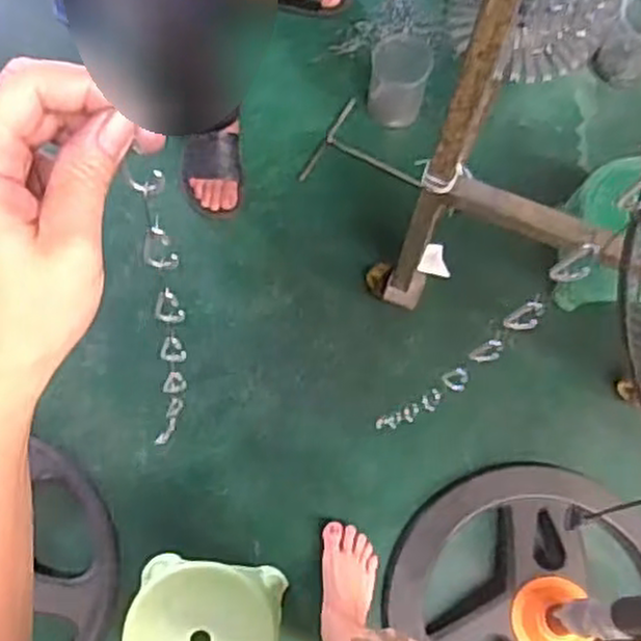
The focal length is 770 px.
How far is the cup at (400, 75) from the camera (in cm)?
138.4
